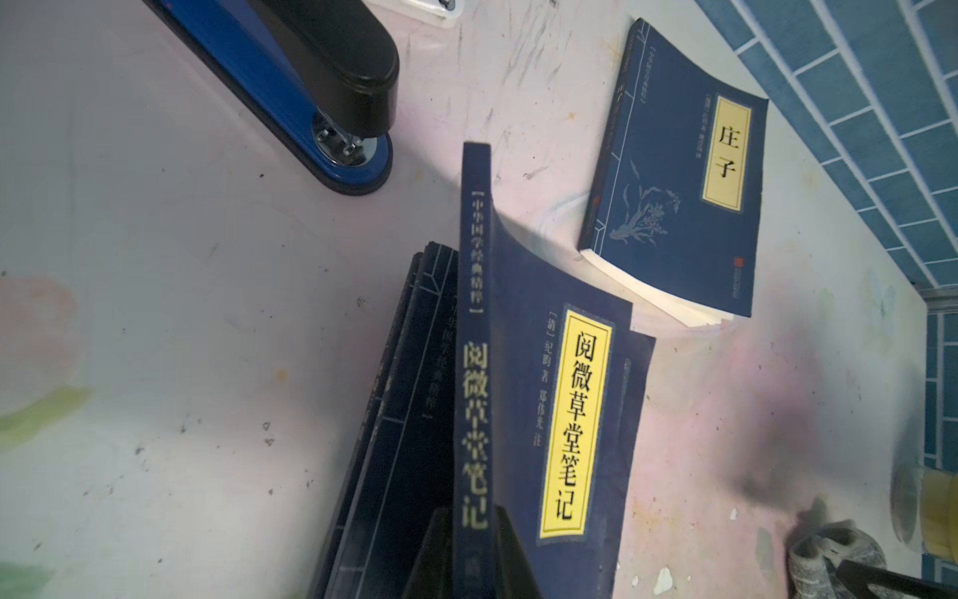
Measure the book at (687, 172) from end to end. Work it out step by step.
Real span ≈ 18.4 cm
Edges: (658, 306), (709, 75)
Span in the image = √((709 − 658)² + (306 − 75)²) = 237 px
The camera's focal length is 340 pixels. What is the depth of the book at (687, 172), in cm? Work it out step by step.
Distance = focal length × real span ÷ span in the image = 340 × 18.4 ÷ 237 = 26.4 cm
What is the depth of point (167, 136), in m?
0.13
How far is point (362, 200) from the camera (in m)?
0.17
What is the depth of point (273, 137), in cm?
14.9
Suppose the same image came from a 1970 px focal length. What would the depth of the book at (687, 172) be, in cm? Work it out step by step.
Distance = focal length × real span ÷ span in the image = 1970 × 18.4 ÷ 237 = 152.9 cm
